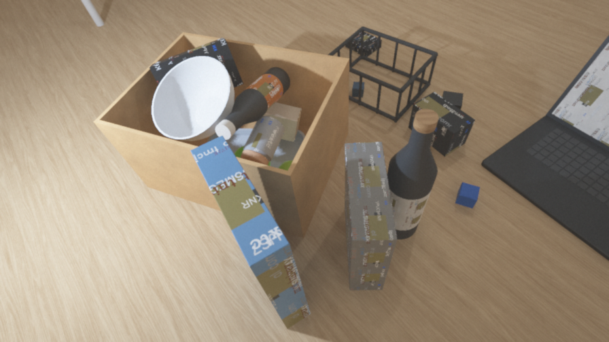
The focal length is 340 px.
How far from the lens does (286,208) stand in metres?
0.62

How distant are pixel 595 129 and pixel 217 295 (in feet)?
2.85

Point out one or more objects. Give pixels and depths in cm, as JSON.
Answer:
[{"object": "cube", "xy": [467, 195], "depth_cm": 68.2}, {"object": "box", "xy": [448, 123], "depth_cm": 73.7}, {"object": "bottle", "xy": [412, 175], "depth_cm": 51.7}]

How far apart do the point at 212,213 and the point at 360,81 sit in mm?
473

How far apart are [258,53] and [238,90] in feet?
0.50

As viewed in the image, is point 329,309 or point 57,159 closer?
point 329,309

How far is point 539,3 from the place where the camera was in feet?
3.65

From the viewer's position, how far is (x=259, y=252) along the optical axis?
36.6cm

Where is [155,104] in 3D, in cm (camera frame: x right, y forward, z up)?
(-29.0, 66.3, 12.9)

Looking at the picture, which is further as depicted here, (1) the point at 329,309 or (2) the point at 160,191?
(2) the point at 160,191

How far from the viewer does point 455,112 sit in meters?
0.75

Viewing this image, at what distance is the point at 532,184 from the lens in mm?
707

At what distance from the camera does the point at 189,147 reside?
0.57 m

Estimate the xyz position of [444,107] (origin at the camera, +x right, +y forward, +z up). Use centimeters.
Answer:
(31.3, 76.6, 14.2)

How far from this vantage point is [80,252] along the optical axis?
724mm

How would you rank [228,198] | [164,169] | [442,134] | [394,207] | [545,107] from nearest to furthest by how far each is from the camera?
[228,198], [394,207], [164,169], [442,134], [545,107]

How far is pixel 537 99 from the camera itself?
2.831ft

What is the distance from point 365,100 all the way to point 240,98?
0.40m
